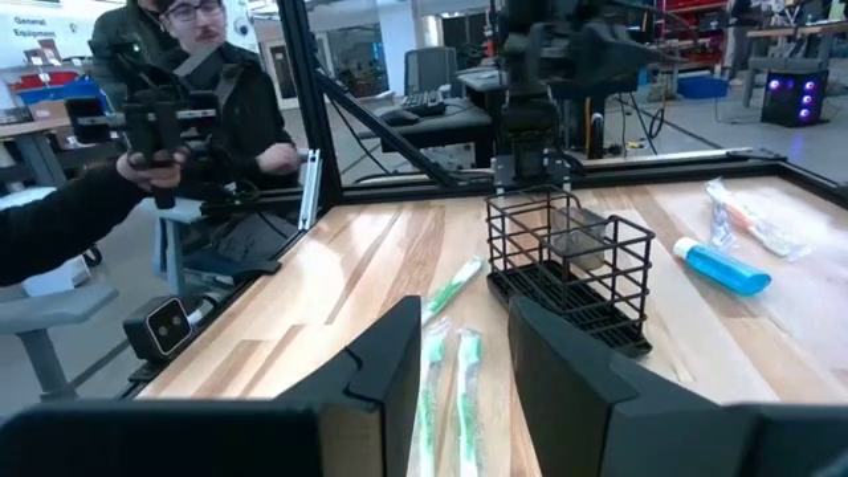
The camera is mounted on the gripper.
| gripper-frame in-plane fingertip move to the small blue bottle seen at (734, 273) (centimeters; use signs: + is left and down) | (-27.5, 11.0) |
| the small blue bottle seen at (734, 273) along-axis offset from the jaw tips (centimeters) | 26.3 |
